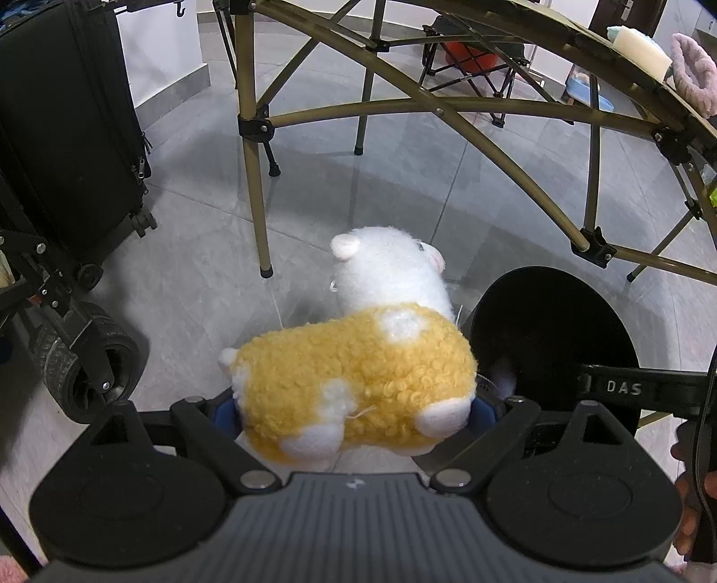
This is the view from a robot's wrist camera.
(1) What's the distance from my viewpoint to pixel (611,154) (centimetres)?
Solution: Somewhere near 109.9 cm.
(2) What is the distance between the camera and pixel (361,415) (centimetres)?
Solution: I'd estimate 10.6 cm.
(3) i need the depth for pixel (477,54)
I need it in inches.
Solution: It's about 41.4 in away.
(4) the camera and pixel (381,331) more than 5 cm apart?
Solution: Yes
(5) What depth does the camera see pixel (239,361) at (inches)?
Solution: Around 4.4 in.
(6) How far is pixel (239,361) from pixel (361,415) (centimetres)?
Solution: The distance is about 4.7 cm.
